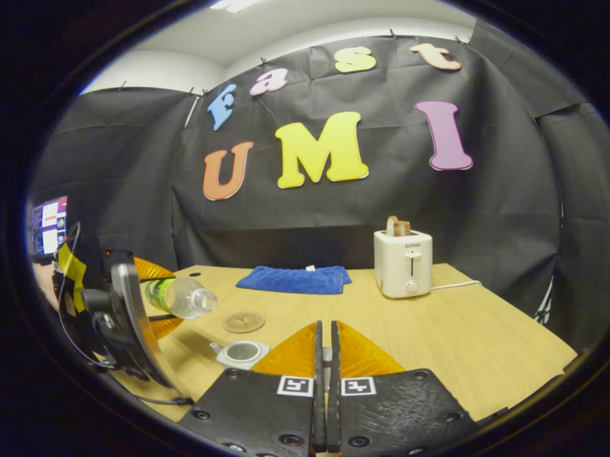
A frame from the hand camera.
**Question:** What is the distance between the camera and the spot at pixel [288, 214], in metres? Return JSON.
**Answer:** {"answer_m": 0.82}

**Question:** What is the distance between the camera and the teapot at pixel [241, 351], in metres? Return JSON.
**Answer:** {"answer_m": 0.21}

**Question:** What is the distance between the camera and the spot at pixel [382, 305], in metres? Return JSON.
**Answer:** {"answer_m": 0.42}

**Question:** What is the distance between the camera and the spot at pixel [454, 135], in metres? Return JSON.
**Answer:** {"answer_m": 0.51}

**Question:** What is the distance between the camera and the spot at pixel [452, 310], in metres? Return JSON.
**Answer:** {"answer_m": 0.32}

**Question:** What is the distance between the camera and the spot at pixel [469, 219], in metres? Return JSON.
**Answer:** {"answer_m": 0.55}

